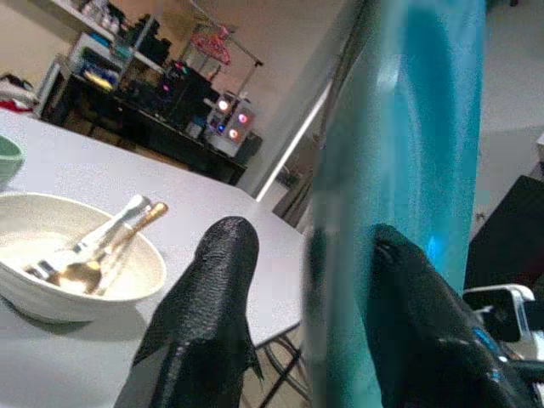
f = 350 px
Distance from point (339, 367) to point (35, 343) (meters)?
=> It's about 0.269 m.
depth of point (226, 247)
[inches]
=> 2.9 in or so.
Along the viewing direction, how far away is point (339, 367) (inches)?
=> It's roughly 2.9 in from the lens.
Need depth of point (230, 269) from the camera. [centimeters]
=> I'd say 6.9 cm.
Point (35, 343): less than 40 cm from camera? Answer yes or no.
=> yes
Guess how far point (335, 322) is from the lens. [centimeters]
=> Roughly 7.3 cm from the viewpoint.
